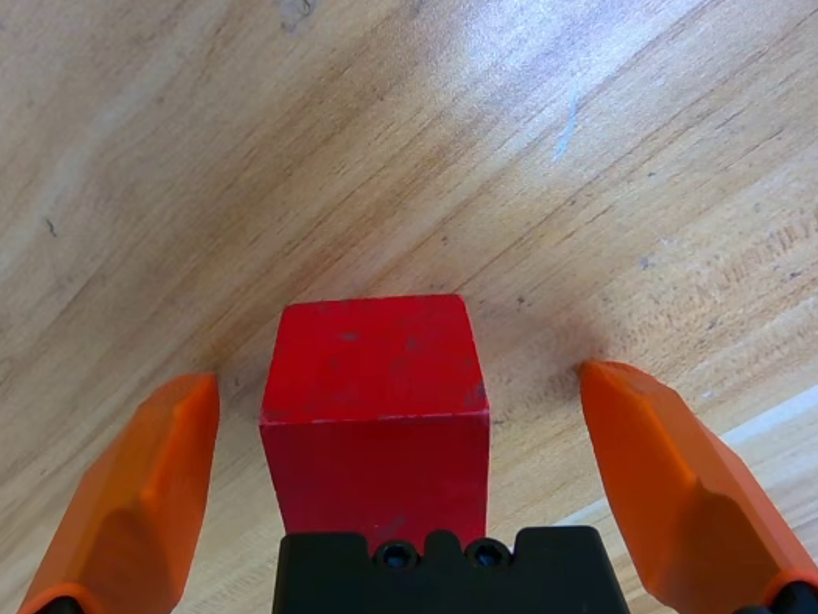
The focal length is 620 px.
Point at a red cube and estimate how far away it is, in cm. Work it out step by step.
Pixel: (376, 409)
Edge pixels: (260, 429), (488, 418)
Size in the image = √((488 - 260)² + (429 - 418)²) = 228 px
Real size ≈ 3.7 cm
Distance from the camera = focal length · real size / size in the image = 620 · 3.7 / 228 = 10.1 cm
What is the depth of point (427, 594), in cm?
7.2
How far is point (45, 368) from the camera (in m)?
0.150
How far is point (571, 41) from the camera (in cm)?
10.6
